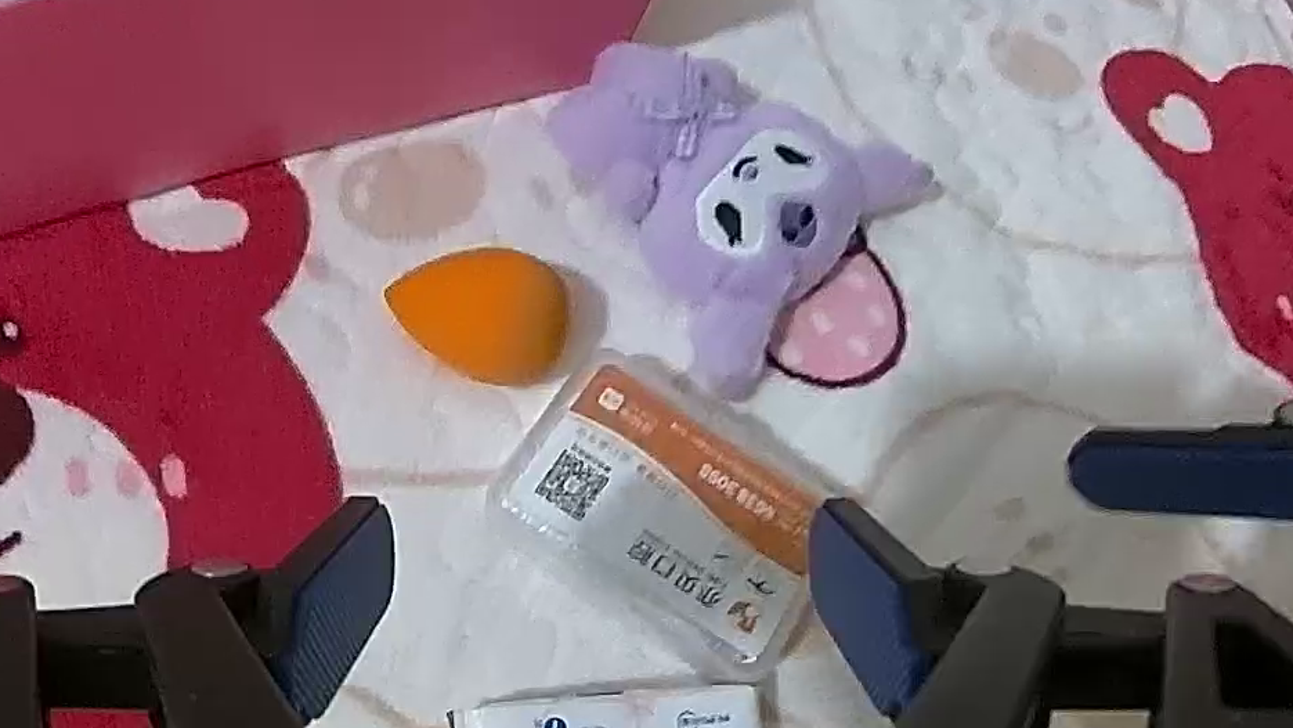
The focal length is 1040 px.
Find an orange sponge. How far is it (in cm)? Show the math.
Location: (477, 310)
Edge pixels: (394, 317), (571, 317)
Apparent span = 571 − 394 = 177 px
Physical span ≈ 5.1 cm
Distance from the camera = focal length × physical span ÷ apparent span = 1040 × 5.1 ÷ 177 = 30.0 cm
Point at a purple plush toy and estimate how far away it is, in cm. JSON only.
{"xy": [747, 241], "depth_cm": 31.1}
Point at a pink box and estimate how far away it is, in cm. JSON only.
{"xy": [194, 89], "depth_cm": 27.0}
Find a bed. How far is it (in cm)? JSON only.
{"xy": [1024, 310], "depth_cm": 35.1}
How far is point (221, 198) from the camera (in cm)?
31.4
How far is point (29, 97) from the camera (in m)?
0.24
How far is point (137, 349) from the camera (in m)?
0.29
